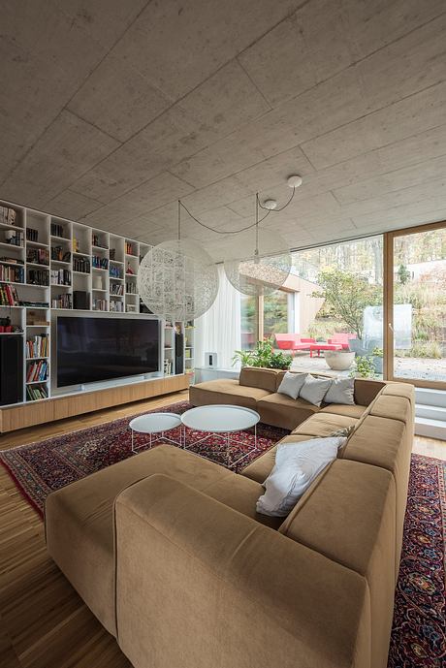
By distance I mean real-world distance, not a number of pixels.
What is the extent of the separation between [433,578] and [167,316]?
2525 millimetres

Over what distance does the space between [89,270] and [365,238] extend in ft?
13.3

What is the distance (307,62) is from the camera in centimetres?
160

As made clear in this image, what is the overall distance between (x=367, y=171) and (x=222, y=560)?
9.97 ft

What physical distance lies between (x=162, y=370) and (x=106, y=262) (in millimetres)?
2076

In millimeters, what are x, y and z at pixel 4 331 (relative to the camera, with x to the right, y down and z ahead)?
(-2515, -33, 3486)

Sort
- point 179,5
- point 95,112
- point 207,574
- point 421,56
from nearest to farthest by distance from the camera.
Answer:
1. point 207,574
2. point 179,5
3. point 421,56
4. point 95,112

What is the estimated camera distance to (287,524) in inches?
38.5

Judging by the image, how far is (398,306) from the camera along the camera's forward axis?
433cm

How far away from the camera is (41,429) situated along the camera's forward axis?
3.69m

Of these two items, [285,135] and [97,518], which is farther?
[285,135]

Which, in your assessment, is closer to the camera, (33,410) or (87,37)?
(87,37)

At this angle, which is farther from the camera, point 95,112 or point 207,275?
point 207,275

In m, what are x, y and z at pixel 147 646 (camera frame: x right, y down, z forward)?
(-0.24, 1.01, 0.98)

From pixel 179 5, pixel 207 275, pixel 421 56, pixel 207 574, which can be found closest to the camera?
pixel 207 574

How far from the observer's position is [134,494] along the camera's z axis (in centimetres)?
102

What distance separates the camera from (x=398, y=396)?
277 cm

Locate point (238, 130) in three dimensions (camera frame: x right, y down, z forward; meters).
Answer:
(0.11, -1.44, 2.14)

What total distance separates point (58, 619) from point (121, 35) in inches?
106

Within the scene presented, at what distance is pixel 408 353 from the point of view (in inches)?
167

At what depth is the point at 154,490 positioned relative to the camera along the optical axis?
3.39 ft

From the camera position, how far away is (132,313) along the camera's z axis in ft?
16.3

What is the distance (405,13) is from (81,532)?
107 inches
